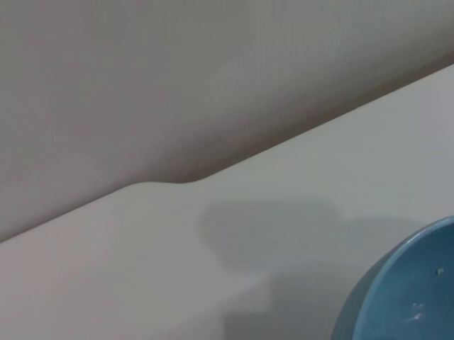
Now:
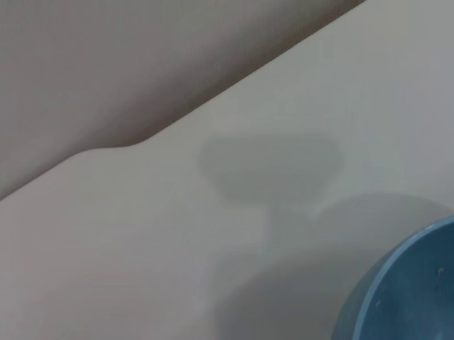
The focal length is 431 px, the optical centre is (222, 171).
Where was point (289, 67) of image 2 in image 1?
[349, 128]
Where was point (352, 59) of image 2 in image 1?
[413, 128]
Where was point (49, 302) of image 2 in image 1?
[85, 330]
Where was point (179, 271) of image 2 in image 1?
[223, 316]
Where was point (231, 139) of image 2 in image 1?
[287, 189]
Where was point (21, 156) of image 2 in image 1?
[80, 179]
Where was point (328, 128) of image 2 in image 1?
[387, 191]
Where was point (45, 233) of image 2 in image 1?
[90, 258]
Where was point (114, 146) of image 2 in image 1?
[165, 182]
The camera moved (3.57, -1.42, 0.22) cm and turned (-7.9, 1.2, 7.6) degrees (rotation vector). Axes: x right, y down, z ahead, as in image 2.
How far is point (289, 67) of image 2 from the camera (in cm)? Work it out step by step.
Same point in image 1: (349, 128)
Lens distortion: small
Without the rotation = (349, 128) rotated by (7.9, -1.2, -7.6) degrees = (332, 51)
Shift in x = 332 − 289 = 43 px
Pixels from centre = 332 − 222 = 110 px
Depth = (focal length × move right − pixels from centre × move ahead) ÷ shift = (431 × 3.57 − 110 × 0.22) ÷ 43 = (1538.67 − 24.2) ÷ 43 = 1514.47 ÷ 43 = 35.2 cm
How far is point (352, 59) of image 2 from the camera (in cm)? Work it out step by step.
Same point in image 1: (413, 128)
Lens distortion: small
Without the rotation = (413, 128) rotated by (7.9, -1.2, -7.6) degrees = (396, 43)
Shift in x = 396 − 352 = 44 px
Pixels from centre = 396 − 222 = 174 px
Depth = (focal length × move right − pixels from centre × move ahead) ÷ shift = (431 × 3.57 − 174 × 0.22) ÷ 44 = (1538.67 − 38.28) ÷ 44 = 1500.39 ÷ 44 = 34.1 cm
